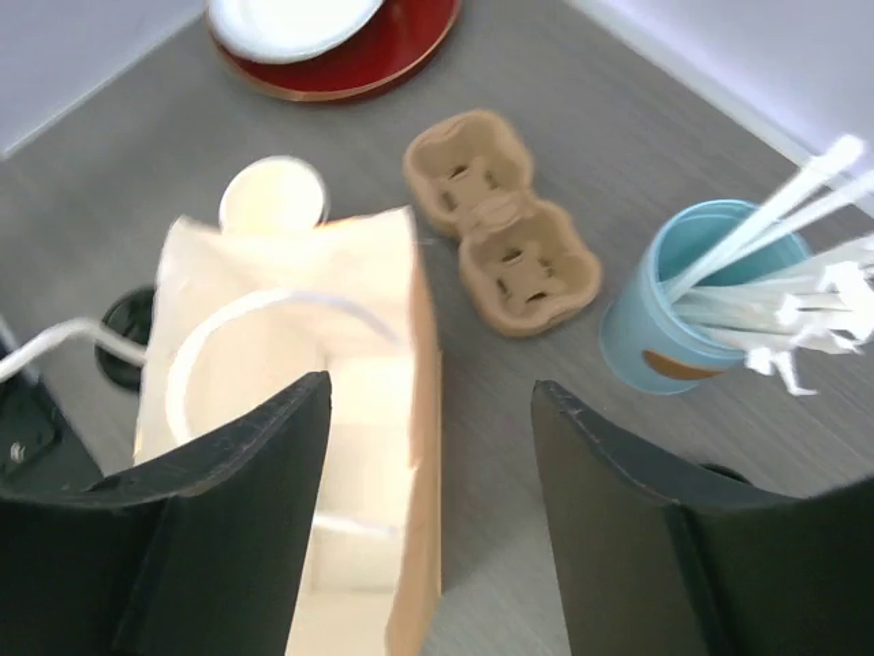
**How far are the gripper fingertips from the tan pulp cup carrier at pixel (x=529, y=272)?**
About 355 mm.

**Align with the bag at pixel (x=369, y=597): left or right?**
Left.

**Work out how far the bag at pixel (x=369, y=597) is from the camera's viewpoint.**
About 439 mm.

